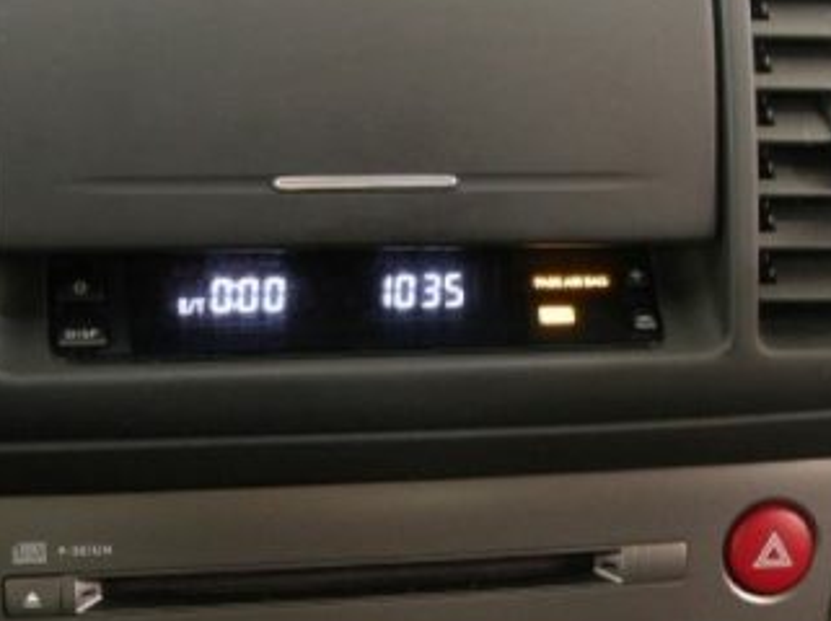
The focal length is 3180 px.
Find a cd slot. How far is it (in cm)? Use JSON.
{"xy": [399, 578], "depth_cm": 83.2}
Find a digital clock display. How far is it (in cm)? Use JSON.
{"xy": [379, 298], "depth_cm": 80.0}
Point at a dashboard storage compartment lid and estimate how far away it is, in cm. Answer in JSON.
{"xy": [345, 60], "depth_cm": 77.8}
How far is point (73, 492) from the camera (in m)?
0.805
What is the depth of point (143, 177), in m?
0.775
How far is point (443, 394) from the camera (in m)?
0.802
